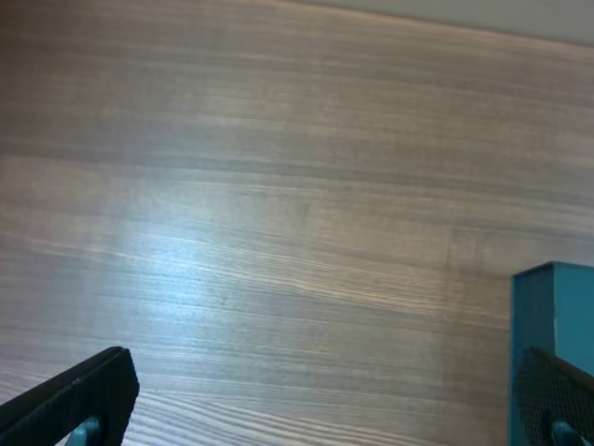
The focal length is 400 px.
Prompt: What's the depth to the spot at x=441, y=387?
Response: That's 15.5 inches.

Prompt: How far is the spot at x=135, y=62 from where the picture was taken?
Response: Roughly 20.6 inches from the viewpoint.

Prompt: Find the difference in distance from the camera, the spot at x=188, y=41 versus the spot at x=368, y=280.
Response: I'd say 4.0 inches.

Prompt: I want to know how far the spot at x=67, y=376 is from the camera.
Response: I'd estimate 3.1 inches.

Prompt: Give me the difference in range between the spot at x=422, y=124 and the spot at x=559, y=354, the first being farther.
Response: Close to 6.2 inches.

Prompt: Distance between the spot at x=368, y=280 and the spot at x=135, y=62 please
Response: approx 15.6 inches

